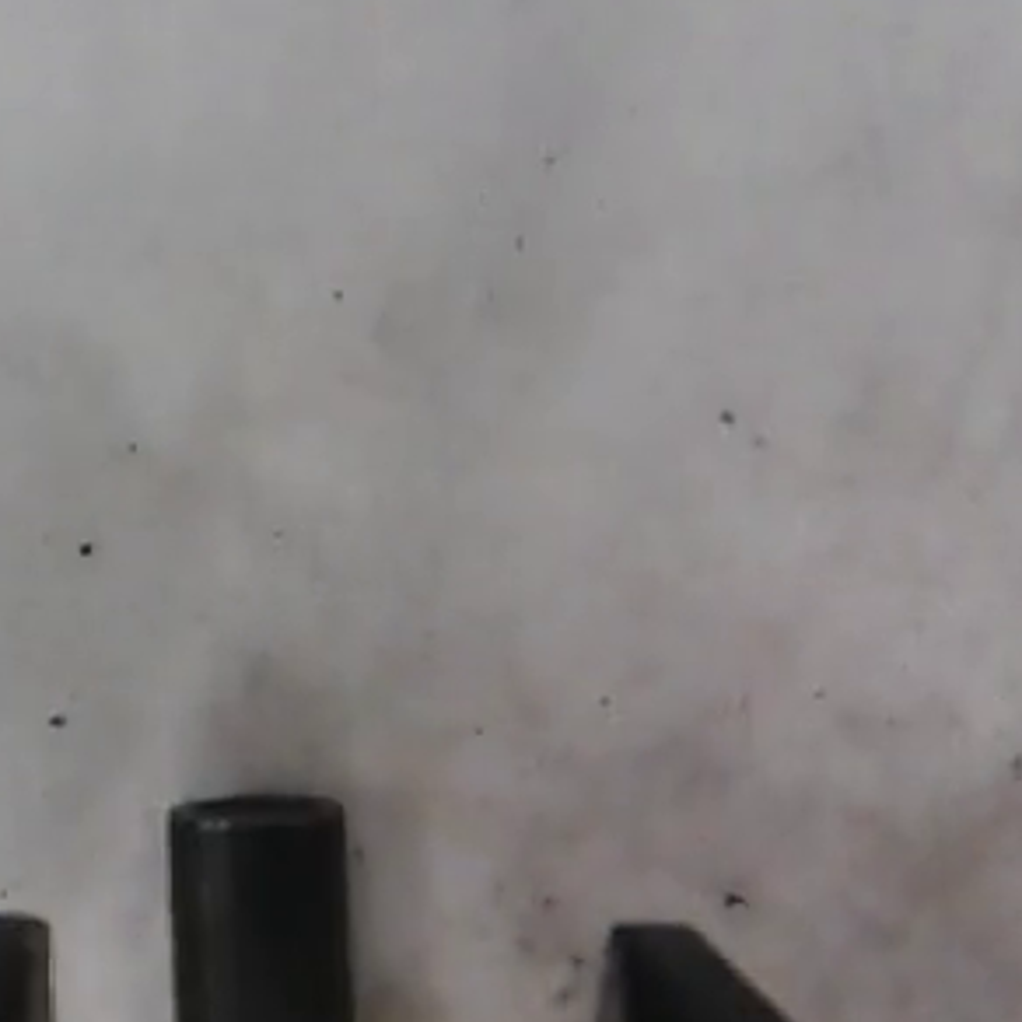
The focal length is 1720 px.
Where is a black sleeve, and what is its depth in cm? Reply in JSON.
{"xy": [260, 985], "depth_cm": 16.6}
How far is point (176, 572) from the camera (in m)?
0.18
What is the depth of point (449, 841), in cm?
17.8
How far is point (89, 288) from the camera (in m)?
0.18
